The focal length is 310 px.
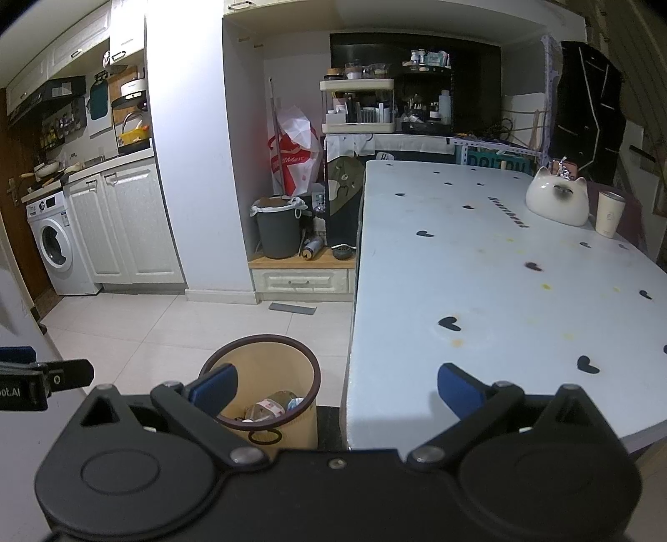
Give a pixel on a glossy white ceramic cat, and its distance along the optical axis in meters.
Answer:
[556, 202], 0.592 meters

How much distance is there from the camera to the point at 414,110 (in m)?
1.240

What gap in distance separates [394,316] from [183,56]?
59.09 inches

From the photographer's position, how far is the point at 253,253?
1.600m

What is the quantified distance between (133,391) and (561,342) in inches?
59.65

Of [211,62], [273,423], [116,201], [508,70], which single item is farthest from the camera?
[116,201]

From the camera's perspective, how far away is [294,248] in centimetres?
158.2

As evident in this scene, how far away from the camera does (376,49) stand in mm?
1294

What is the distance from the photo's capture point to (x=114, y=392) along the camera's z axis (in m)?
0.071

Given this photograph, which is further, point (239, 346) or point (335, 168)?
point (335, 168)

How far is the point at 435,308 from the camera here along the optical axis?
34.7 centimetres

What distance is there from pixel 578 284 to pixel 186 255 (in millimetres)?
1726

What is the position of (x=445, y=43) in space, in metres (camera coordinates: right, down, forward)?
(0.573, -1.351, 1.234)

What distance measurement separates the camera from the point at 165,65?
1.004 meters

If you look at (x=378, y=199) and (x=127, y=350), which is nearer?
(x=378, y=199)

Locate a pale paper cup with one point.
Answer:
[610,214]

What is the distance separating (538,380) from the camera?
0.242 m

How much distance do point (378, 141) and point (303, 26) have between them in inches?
31.99

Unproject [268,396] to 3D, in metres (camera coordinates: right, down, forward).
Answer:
(-0.186, 0.272, 0.747)
